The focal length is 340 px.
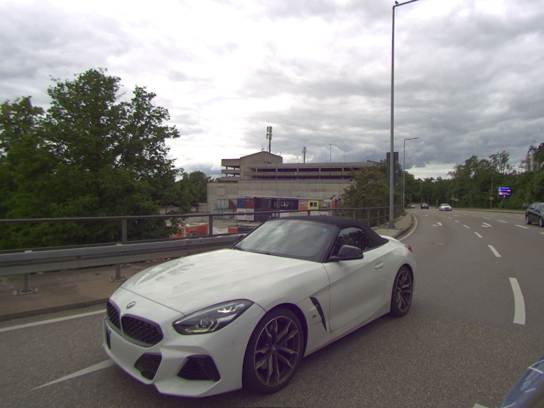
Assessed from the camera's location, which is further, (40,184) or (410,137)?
(410,137)

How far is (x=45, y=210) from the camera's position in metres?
15.5

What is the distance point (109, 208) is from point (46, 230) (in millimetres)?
3157

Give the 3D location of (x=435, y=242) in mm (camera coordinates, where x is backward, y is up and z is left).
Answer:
(-11960, -1321, -5764)

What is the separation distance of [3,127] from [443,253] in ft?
84.6

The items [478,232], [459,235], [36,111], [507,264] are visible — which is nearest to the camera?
[507,264]

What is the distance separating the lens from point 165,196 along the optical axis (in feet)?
58.8

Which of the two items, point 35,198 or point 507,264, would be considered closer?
point 507,264

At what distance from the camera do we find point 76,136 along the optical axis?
15.0 metres

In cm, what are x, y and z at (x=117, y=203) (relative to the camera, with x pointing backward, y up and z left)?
(-1618, 1, 746)

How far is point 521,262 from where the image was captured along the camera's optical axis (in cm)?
793

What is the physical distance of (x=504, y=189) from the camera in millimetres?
80138

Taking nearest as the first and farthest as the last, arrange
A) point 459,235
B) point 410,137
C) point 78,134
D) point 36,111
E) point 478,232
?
1. point 459,235
2. point 478,232
3. point 78,134
4. point 36,111
5. point 410,137

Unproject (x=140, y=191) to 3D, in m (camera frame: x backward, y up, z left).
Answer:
(-17.36, 0.62, 6.80)

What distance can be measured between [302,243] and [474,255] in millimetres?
6540

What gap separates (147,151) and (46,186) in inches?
229

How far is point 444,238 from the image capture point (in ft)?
45.5

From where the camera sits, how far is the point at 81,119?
16.0 meters

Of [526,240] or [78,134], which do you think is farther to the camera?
[78,134]

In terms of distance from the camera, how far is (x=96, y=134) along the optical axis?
668 inches

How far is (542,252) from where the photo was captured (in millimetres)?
9574

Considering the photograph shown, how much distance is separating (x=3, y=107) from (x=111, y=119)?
31.7 ft

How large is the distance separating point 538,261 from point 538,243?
4558 millimetres
